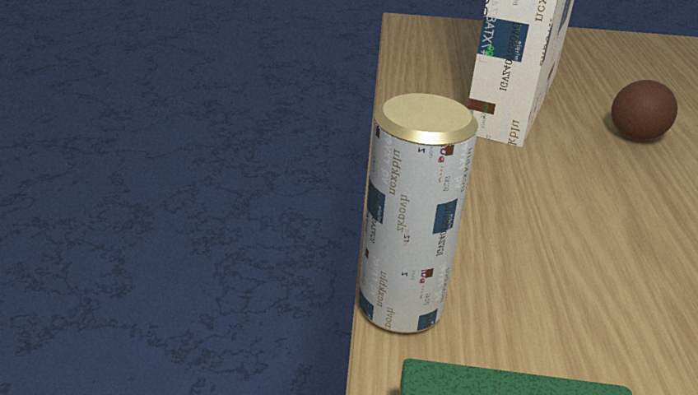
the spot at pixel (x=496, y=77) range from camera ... 555mm
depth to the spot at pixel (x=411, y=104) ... 327mm
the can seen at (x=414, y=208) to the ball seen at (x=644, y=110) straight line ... 349mm
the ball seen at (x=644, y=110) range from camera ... 568mm
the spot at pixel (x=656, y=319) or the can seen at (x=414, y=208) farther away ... the spot at pixel (x=656, y=319)
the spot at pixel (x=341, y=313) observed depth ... 1305mm
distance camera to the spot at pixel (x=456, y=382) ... 297mm
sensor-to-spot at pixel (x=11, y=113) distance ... 1956mm
